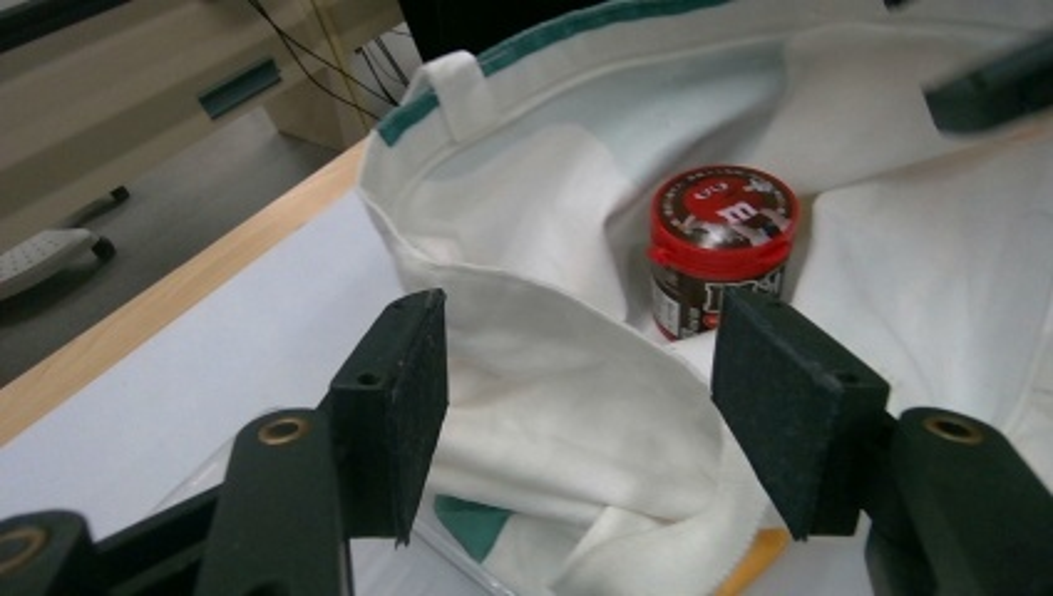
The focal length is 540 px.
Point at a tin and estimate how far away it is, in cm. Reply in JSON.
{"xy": [726, 212], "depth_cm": 23.7}
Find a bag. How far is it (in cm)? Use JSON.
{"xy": [532, 142], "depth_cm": 25.9}
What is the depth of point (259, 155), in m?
1.853
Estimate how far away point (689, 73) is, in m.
0.258
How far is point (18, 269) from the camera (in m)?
1.433
